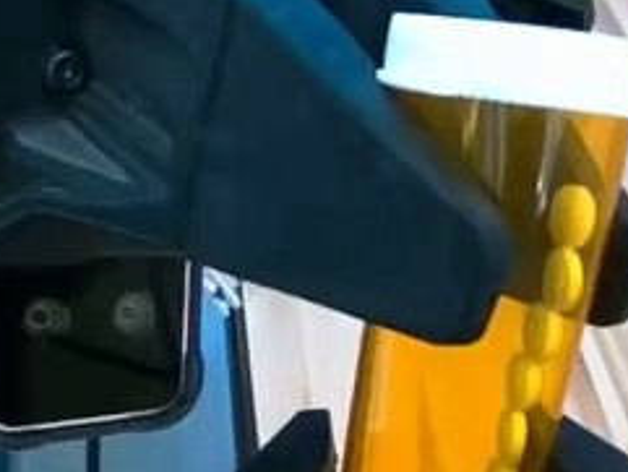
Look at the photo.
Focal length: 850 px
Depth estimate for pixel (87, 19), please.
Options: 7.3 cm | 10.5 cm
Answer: 10.5 cm
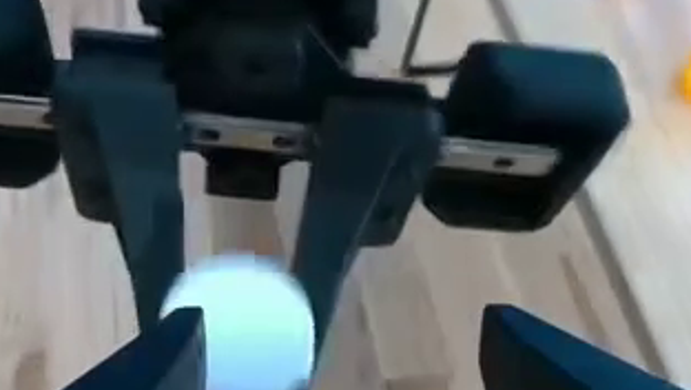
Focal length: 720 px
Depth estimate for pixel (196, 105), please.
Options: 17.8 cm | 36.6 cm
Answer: 17.8 cm
